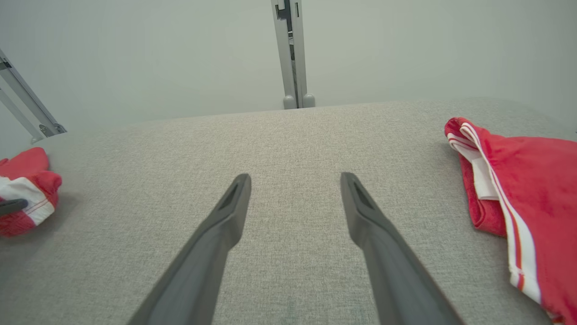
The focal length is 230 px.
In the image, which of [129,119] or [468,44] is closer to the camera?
[468,44]

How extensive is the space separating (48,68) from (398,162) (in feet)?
3.864

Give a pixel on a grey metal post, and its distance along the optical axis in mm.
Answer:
[292,52], 711 mm

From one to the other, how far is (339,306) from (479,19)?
81.8 cm

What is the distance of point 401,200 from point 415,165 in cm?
6.0

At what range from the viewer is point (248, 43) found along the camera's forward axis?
692 mm

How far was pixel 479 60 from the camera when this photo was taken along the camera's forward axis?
65.9cm

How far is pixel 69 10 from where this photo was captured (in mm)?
647

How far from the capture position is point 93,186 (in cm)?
30.4

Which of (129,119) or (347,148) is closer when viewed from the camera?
(347,148)

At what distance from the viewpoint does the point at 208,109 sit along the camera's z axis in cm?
84.3

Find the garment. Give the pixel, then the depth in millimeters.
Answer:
(38, 194), 246 millimeters

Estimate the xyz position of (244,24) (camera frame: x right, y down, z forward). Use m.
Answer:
(-0.131, -0.409, 0.660)

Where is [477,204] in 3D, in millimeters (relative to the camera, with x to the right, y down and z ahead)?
(177, 39, 207)

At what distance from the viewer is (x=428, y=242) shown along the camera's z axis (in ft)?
0.636

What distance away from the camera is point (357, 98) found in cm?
77.3

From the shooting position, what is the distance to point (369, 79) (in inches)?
28.72

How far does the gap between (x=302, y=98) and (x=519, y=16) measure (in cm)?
64.5

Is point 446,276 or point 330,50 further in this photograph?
point 330,50
